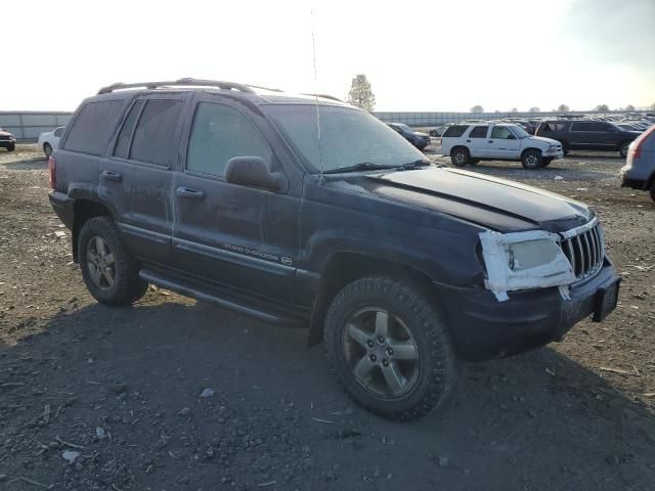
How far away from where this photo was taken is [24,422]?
3143mm

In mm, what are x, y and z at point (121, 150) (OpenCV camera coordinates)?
(-1757, -807, 4613)

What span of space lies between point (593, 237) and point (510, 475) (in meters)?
1.59

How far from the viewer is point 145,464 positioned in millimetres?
2783

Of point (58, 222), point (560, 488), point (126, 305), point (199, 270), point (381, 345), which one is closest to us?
point (560, 488)

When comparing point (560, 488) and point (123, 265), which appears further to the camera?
point (123, 265)

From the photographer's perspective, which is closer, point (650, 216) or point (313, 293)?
point (313, 293)

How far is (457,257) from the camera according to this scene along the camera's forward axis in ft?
9.12

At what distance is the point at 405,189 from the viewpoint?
3295 mm

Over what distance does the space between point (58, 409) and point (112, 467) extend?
773 millimetres

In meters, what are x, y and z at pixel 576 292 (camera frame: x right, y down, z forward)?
(1.41, 0.26, 3.06)

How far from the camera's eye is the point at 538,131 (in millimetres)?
23891

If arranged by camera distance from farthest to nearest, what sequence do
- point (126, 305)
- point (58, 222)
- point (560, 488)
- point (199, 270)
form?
point (58, 222), point (126, 305), point (199, 270), point (560, 488)

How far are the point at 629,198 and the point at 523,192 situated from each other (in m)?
9.42

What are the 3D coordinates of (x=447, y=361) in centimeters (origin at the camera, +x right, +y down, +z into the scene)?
(65, 63, 292)

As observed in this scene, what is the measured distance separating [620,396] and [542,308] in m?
1.21

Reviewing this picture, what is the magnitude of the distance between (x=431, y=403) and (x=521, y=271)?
0.89m

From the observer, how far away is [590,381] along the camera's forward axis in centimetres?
370

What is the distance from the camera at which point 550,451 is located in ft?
9.63

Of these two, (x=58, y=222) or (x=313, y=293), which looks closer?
(x=313, y=293)

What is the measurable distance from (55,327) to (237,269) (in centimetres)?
194

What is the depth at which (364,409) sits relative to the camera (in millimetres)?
3299

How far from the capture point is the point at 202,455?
9.39 feet
